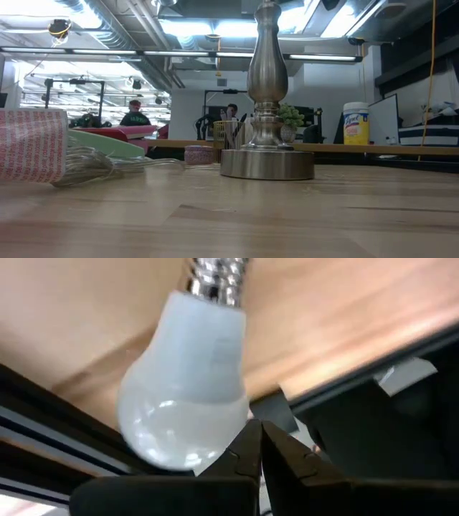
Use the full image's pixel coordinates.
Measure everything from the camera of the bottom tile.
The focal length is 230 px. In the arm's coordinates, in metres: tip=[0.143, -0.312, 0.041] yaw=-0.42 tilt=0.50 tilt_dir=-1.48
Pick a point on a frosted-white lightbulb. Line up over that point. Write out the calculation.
Frosted-white lightbulb: pixel (188, 394)
Spot straight below the gripper: (227, 365)
Offset right in the image ≈ -0.026 m
Offset up in the image ≈ 0.012 m, ignoring height (the point only appears below the landing spot because of the viewpoint)
Image right, in the arm's axes = (cos(yaw), sin(yaw)) = (cos(-0.42), sin(-0.42)) = (0.913, -0.408)
Image up, in the arm's axes = (-sin(yaw), cos(yaw)) = (0.408, 0.913)
Move = offset right * image right + offset up * image up = -0.026 * (0.913, -0.408) + 0.012 * (0.408, 0.913) = (-0.019, 0.022) m
Goal = tip + move = (0.143, -0.312) + (-0.019, 0.022) = (0.124, -0.290) m
Distance to move = sqrt((-0.019)^2 + 0.022^2) = 0.029 m
Lined up to begin with (within 0.02 m)? 0.029 >= 0.02, so no
